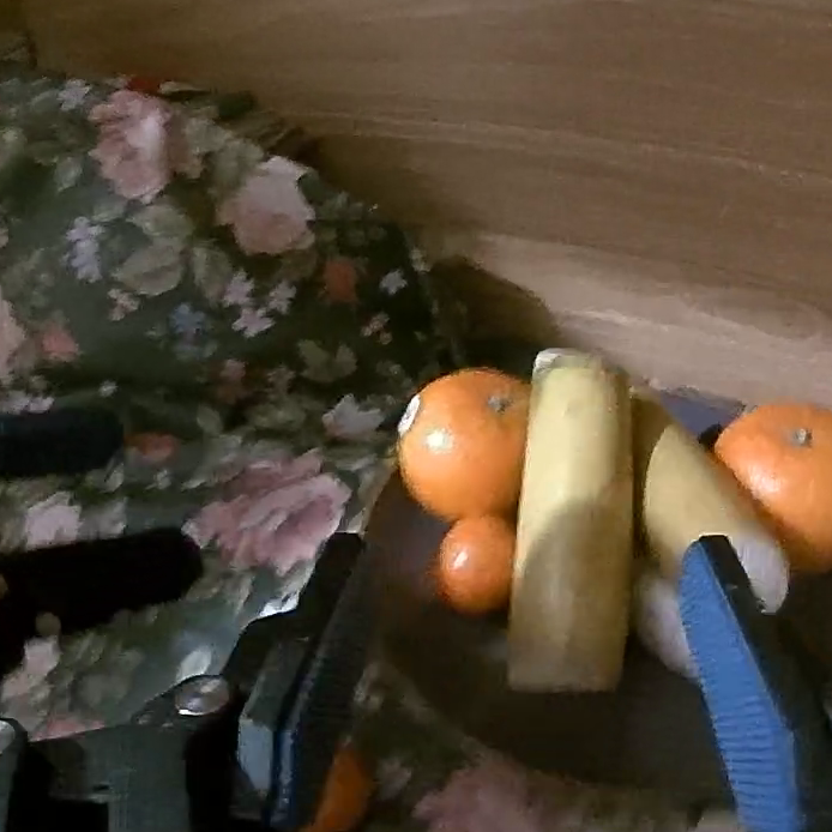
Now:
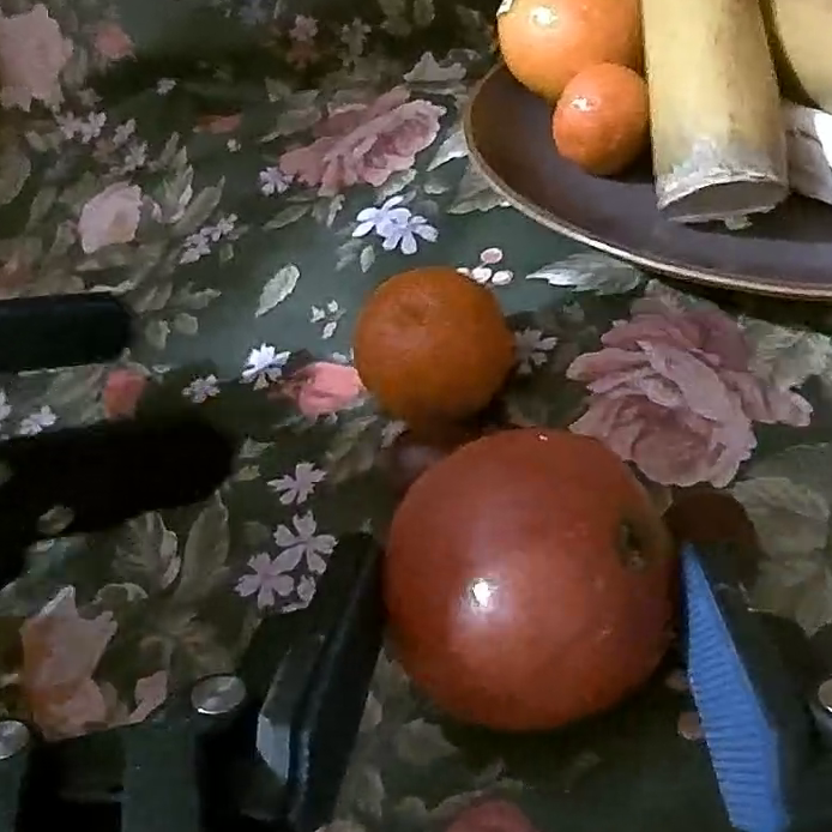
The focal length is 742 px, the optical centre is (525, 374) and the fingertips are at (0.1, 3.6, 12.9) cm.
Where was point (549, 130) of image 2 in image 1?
[430, 566]
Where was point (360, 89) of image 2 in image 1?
[279, 442]
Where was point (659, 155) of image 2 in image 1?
[513, 631]
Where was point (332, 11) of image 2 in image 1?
[259, 358]
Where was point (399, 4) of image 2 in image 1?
[322, 356]
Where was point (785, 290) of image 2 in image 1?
[602, 769]
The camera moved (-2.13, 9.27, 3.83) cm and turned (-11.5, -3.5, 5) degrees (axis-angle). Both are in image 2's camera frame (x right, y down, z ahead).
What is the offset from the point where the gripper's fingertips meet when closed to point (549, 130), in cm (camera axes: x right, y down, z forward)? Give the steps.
Match in image 1: (430, 566)
Lens distortion: small
With the camera's turn undone = (430, 566) rotated by (11.5, 3.5, -5) degrees = (488, 418)
Parallax in y = 418 - 130 = 288 px
Pixels from centre = 418 - 374 = 44 px
Depth = (focal length · move down - pixels from centre · move ahead) / parallax = (742 · 9.27 - 44 · 3.83) / 288 = (6878.34 - 168.52) / 288 = 6709.82 / 288 = 23.3 cm
Right of the camera ≈ 0.8 cm
Down from the camera ≈ -8.0 cm
Offset = (right, down, depth) - fingertips = (0.8, -8.0, 23.3) - (0.1, 3.6, 12.9) = (0.7, -11.6, 10.4) cm
Between the fingers? no
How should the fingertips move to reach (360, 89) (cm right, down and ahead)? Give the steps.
Match in image 1: (279, 442)
Lens distortion: too large to triangulate
Depth by eye ≈ 28.6 cm
Right of the camera ≈ -6.8 cm
Down from the camera ≈ -11.8 cm
Offset = (right, down, depth) - fingertips = (-6.8, -11.8, 28.6) - (0.1, 3.6, 12.9) = (-6.9, -15.4, 15.7) cm
Between the fingers? no
